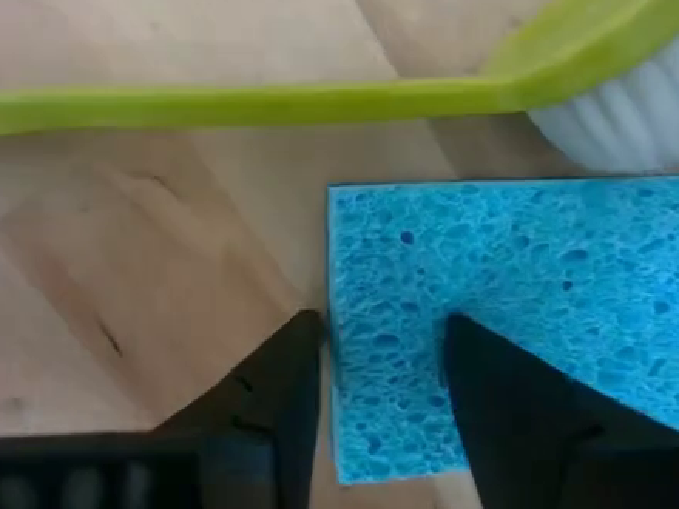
Q1. Of the two sideways gaps around the flat blue sponge, is the gap to the left border the larger one?
[A] no
[B] yes
A1. [B]

Q2. Is the horizontal gap from the flat blue sponge to the right edge bigger than half the image width?
[A] yes
[B] no
A2. [B]

